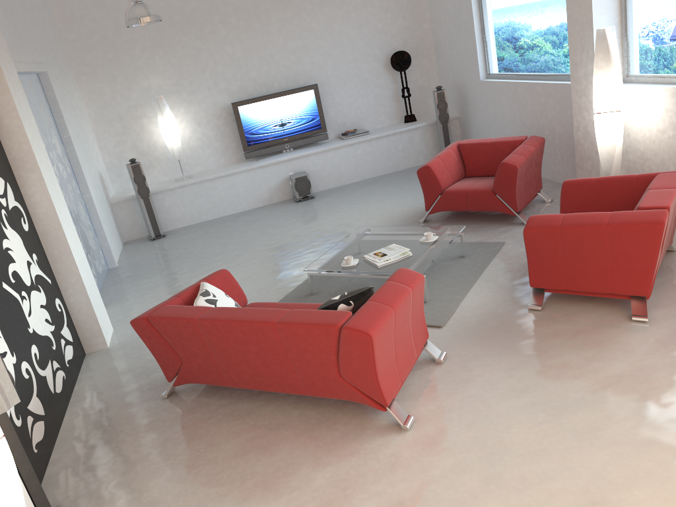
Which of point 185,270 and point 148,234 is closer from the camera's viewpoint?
point 185,270

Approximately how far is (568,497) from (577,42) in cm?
467

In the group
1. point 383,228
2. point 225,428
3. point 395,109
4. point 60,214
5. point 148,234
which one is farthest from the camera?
point 395,109

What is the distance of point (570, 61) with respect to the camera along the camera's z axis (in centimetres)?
600

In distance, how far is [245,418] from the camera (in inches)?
150

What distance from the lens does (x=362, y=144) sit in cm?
914

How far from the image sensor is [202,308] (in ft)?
12.4

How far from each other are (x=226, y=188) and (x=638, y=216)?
245 inches

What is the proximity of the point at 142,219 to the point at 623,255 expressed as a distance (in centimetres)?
675

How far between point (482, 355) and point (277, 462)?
1.54 metres

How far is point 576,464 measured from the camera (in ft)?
9.48

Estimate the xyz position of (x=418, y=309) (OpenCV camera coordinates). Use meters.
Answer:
(0.53, 0.37, 3.85)

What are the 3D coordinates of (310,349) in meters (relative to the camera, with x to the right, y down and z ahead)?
(-0.16, 0.55, 3.36)

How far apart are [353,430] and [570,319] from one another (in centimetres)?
180

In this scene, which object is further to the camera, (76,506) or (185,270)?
(185,270)

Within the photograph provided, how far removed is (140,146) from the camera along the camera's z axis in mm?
8913

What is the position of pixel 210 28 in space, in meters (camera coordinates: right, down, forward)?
(-1.88, -3.33, 8.68)

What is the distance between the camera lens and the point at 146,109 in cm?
879

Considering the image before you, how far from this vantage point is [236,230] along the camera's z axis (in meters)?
8.07

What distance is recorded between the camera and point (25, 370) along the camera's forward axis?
384cm

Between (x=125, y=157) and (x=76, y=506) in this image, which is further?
(x=125, y=157)

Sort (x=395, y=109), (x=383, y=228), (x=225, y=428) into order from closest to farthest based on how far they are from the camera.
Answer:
(x=225, y=428) → (x=383, y=228) → (x=395, y=109)

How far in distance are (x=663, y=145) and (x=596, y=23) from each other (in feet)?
4.32
